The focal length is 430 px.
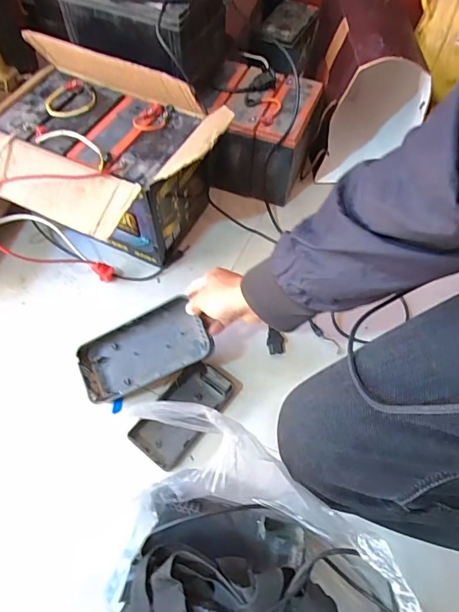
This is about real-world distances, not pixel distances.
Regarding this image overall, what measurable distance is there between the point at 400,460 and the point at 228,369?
0.39 metres

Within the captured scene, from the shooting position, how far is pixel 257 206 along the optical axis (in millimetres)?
888

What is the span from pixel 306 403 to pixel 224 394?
29.9 cm

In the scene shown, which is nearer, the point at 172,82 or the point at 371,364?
the point at 371,364

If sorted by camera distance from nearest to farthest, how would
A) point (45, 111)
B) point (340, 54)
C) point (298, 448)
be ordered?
1. point (298, 448)
2. point (45, 111)
3. point (340, 54)

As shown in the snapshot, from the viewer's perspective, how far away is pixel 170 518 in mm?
513

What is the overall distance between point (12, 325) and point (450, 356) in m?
0.70

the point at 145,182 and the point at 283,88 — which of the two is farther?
the point at 283,88

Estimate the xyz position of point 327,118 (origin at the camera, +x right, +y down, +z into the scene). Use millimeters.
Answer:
(182, -348, 814)

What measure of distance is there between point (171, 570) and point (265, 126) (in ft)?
2.26

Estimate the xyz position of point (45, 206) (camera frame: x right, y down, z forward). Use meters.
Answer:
(-0.277, -0.148, 0.650)

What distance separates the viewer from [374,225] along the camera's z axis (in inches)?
13.53

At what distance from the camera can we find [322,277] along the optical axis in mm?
403

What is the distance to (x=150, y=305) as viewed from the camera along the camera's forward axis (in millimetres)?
746

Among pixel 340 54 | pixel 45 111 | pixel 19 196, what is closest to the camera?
pixel 19 196

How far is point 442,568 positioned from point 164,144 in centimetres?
71.6

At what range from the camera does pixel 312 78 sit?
841mm

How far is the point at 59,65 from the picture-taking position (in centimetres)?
75.3

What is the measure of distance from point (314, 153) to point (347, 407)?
661 millimetres

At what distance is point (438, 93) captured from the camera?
2.779 feet

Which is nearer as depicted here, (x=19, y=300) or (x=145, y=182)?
(x=145, y=182)

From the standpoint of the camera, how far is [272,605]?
1.391ft

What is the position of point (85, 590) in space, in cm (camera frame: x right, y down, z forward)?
(-19.7, 39.0, 58.4)
